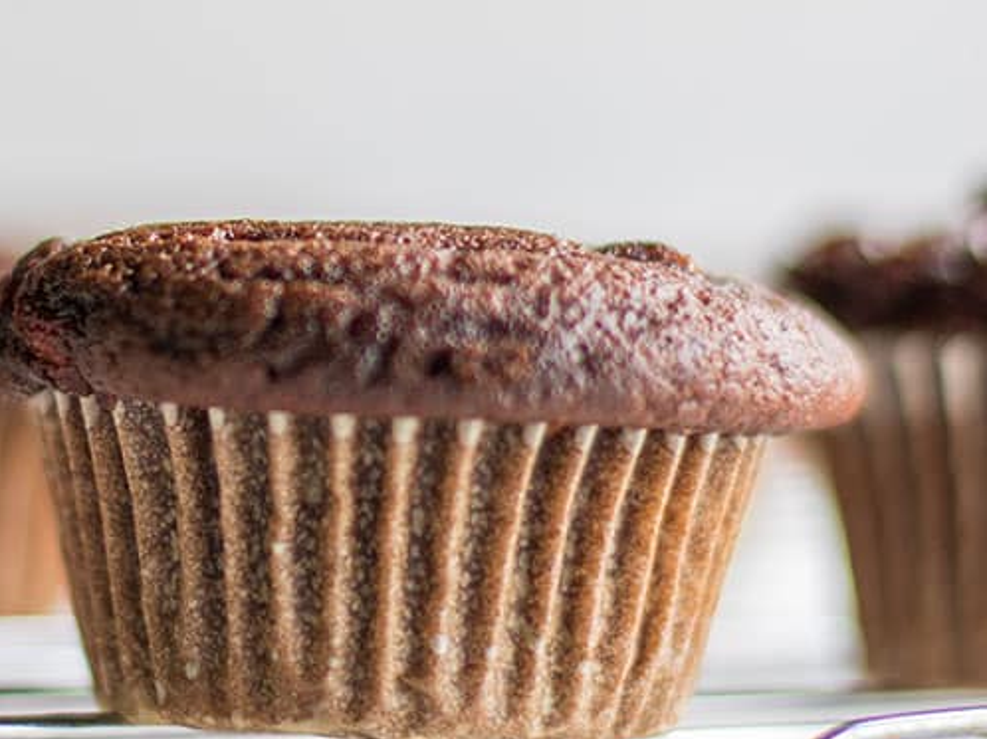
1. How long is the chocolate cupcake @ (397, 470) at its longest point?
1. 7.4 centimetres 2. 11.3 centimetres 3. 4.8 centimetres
1.
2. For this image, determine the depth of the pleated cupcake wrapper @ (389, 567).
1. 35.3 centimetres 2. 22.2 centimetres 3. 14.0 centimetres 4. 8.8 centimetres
1.
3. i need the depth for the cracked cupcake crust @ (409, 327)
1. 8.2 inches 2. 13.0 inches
2.
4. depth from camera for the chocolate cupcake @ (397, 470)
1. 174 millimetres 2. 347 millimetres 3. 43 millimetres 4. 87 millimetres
2.
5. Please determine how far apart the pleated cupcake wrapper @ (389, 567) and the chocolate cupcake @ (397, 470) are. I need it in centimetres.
1.1 centimetres
